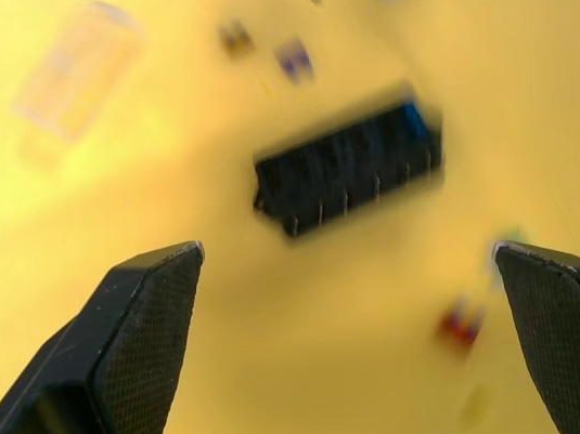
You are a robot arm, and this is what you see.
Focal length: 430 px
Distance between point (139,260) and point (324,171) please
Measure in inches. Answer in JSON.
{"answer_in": 5.8}
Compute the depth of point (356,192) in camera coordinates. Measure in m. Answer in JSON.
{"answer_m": 0.221}
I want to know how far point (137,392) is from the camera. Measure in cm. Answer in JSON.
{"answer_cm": 6.7}
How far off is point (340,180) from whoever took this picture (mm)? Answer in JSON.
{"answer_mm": 218}
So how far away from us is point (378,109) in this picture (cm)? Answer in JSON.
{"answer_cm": 22.4}
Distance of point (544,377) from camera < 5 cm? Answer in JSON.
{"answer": false}
